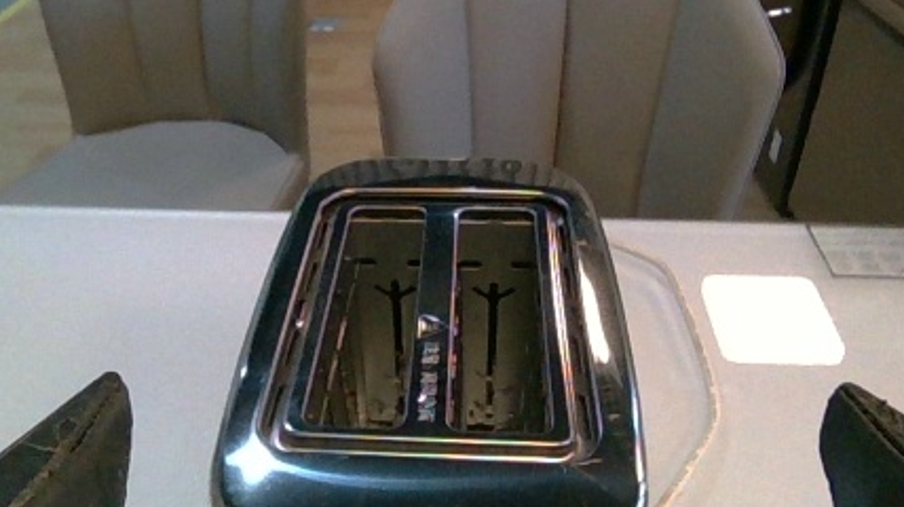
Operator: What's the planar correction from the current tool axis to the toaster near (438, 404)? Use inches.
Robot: 0.1 right; 5.7 down
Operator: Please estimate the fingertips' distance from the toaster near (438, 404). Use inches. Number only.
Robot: 8.4
